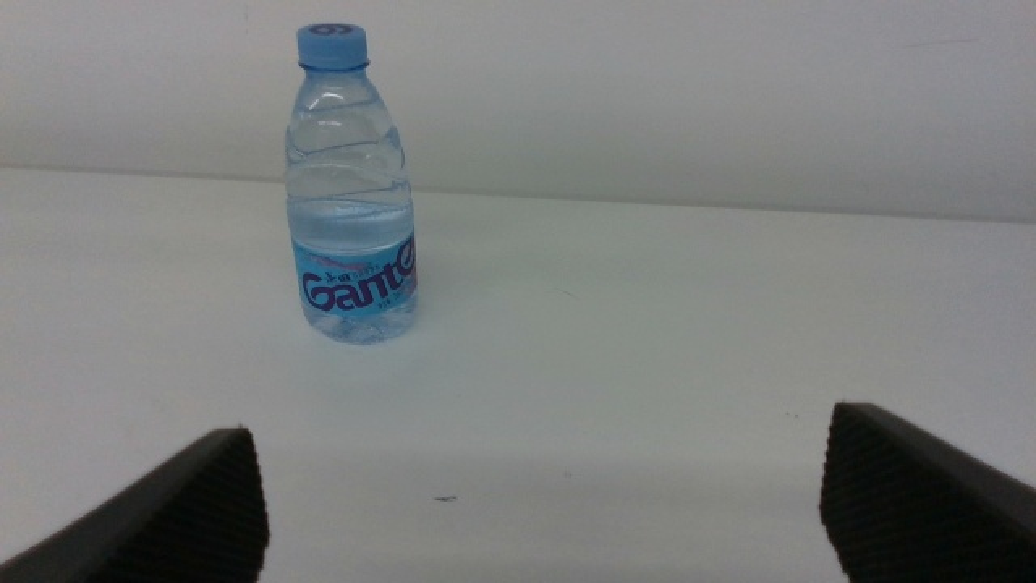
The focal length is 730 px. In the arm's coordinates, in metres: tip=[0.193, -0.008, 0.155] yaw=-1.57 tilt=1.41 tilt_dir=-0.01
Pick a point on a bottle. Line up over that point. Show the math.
Bottle: at (347, 185)
Spot straight below the gripper: below the image
Gap right in the image ≈ -0.089 m
Gap up in the image ≈ 0.257 m
Image right, in the arm's axes = (cos(yaw), sin(yaw)) = (cos(-1.57), sin(-1.57)) = (0.001, -1.000)
Image up, in the arm's axes = (-sin(yaw), cos(yaw)) = (1.000, 0.001)
Move = gap right * image right + gap up * image up = -0.089 * (0.001, -1.000) + 0.257 * (1.000, 0.001) = (0.257, 0.089) m
New position = tip + move = (0.193, -0.008) + (0.257, 0.089) = (0.450, 0.081) m
Length of the move = sqrt(0.257^2 + 0.089^2) = 0.272 m
Already lined up (within 0.02 m)? 0.272 >= 0.02, so no
